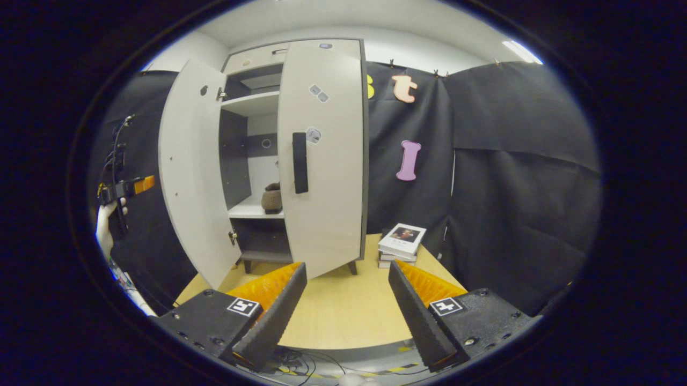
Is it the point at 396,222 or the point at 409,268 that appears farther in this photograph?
the point at 396,222

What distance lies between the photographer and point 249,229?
0.685 meters

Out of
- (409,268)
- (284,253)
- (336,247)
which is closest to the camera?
(409,268)

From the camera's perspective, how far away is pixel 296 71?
298 millimetres

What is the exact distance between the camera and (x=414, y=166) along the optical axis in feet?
3.490

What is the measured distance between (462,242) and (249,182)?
1409 millimetres

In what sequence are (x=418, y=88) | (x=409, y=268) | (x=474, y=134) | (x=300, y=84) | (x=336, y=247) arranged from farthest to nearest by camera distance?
(x=418, y=88) → (x=474, y=134) → (x=336, y=247) → (x=300, y=84) → (x=409, y=268)

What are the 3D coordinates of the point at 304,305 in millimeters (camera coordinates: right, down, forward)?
(-139, 425, 470)

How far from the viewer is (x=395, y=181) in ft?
3.571

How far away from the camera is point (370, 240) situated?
94.0 cm

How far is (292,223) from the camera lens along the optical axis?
41.0 cm

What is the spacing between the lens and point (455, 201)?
3.497ft

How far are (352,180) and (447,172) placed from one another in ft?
2.997

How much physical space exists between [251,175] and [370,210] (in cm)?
77.0

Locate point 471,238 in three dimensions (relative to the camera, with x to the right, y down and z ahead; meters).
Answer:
(0.862, 0.321, 0.894)

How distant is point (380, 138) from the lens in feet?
3.325

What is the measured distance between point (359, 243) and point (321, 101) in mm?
525

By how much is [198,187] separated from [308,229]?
0.349m

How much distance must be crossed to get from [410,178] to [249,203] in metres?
0.964

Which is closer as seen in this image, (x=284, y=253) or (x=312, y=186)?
(x=312, y=186)

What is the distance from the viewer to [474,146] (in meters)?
0.798

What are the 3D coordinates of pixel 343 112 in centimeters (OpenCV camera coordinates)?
(-0.2, -26.4, 41.8)
